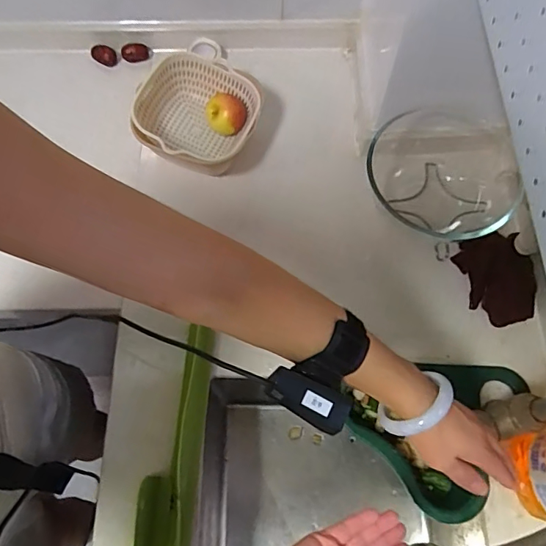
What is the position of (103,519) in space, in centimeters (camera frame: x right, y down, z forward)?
(-20.4, 29.6, 57.6)

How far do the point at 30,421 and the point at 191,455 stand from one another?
0.199 meters

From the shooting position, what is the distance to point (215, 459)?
0.752 meters

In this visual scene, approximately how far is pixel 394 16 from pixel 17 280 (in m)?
0.681

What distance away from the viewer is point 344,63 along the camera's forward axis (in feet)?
2.607

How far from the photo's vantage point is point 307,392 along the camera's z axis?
0.391 m

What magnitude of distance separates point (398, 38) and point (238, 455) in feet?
2.378

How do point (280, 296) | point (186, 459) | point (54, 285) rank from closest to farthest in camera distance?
point (280, 296)
point (186, 459)
point (54, 285)

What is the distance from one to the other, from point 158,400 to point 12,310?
236mm

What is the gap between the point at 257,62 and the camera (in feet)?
2.643

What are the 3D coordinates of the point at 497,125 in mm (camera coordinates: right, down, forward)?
(318, -210, 682)

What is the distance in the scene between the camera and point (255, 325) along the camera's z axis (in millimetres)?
382

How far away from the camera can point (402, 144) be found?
0.749 meters

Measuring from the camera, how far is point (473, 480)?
453 millimetres

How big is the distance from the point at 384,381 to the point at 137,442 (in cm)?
35.2

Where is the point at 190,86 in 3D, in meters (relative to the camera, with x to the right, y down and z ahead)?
(-0.129, -0.290, 0.749)

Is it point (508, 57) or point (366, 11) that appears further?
point (366, 11)

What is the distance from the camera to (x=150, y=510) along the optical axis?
0.548 metres

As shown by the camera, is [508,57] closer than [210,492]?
Yes

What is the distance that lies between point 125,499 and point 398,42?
77.5cm

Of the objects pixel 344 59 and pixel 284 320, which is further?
pixel 344 59

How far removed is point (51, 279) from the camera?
0.645 meters

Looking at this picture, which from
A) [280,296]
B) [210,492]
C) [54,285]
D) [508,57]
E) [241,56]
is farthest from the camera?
[241,56]
